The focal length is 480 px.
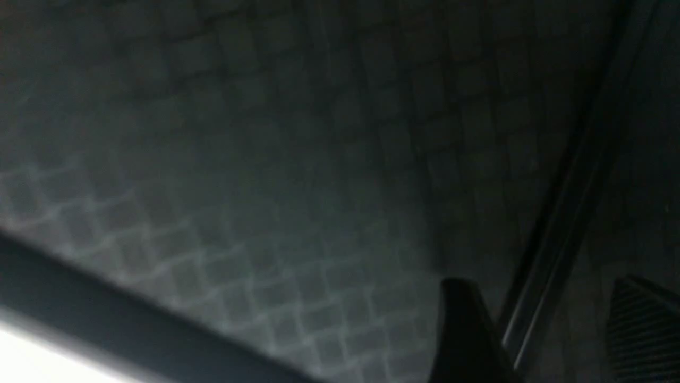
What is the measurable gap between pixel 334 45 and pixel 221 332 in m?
0.091

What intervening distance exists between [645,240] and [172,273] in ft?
0.462

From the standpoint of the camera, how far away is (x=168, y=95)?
128 mm

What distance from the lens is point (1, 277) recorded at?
12.9 cm

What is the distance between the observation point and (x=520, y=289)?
0.148 meters

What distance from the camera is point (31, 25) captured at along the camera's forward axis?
121 millimetres

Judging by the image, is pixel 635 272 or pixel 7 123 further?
pixel 635 272

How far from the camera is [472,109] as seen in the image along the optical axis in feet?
0.432

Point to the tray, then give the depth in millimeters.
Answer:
(265, 185), 136 millimeters

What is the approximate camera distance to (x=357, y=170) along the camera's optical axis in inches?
5.34

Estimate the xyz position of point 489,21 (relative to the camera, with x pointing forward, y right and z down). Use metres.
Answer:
(0.125, 0.036, -0.046)

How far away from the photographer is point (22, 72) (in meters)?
0.124

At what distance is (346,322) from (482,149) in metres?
0.066

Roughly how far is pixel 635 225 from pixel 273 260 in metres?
0.108

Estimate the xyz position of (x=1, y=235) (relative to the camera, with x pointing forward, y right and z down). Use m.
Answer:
(0.136, -0.098, 0.010)

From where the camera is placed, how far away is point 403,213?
140 millimetres
